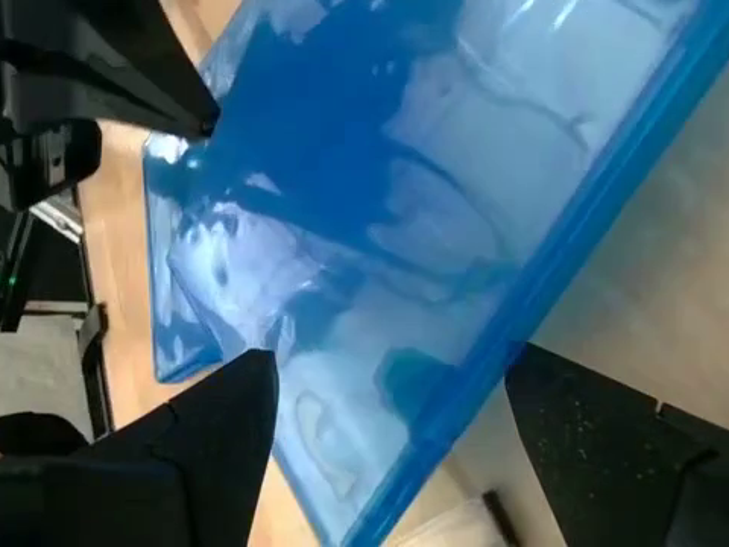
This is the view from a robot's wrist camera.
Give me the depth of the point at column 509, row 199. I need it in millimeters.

The point at column 509, row 199 sits about 123 millimeters away.

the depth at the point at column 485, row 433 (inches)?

Somewhere near 5.1 inches.

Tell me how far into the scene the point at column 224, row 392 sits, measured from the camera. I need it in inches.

Somewhere near 3.0 inches.

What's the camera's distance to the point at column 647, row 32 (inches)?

The depth is 4.3 inches.

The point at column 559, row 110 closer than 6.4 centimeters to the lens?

no

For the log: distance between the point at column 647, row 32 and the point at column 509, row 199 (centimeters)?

approx 4.5 centimeters

